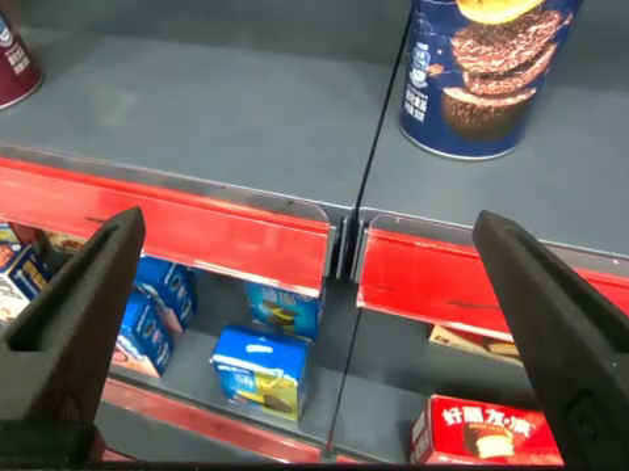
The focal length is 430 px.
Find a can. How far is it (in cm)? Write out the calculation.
Pixel: (483, 45)
Edge pixels: (405, 68), (544, 82)
Size in pixels = √((544 − 405)² + (82 − 68)²) = 140 px
Real size ≈ 6.5 cm
Depth = focal length × real size / size in pixels = 430 × 6.5 / 140 = 20.0 cm
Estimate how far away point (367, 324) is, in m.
0.628
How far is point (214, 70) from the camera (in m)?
0.306
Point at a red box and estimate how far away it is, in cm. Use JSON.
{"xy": [469, 432], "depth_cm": 42.7}
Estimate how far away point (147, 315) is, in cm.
52.6
